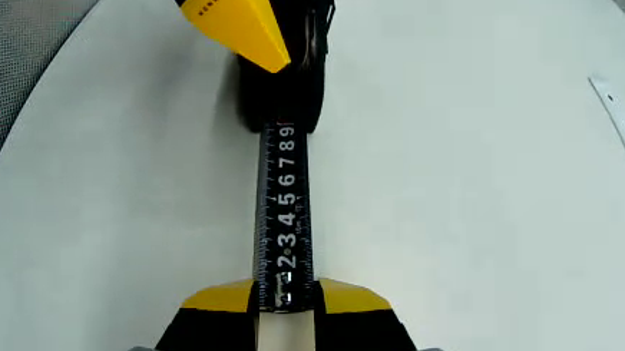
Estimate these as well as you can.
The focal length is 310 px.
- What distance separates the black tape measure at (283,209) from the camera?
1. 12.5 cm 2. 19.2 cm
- 1.
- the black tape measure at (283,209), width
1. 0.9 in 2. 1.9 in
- 1.
